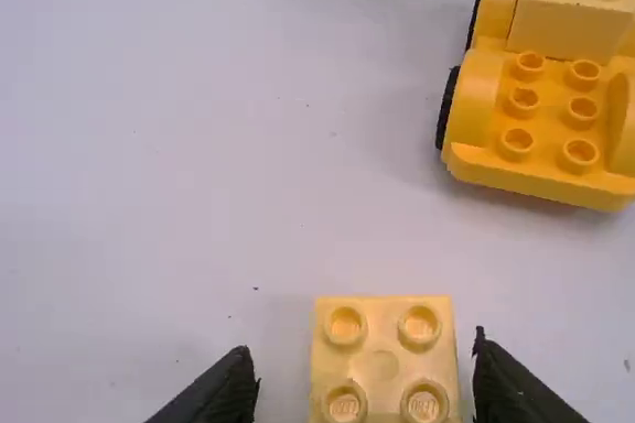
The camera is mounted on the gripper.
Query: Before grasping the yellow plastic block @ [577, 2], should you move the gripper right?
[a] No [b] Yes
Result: [b]
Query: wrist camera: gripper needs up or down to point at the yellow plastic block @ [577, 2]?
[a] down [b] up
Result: [b]
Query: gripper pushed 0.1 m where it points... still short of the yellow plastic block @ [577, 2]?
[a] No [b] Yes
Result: [a]
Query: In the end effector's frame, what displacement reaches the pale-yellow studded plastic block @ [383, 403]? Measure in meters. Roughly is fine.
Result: 0.00 m right / 0.00 m down / 0.01 m back
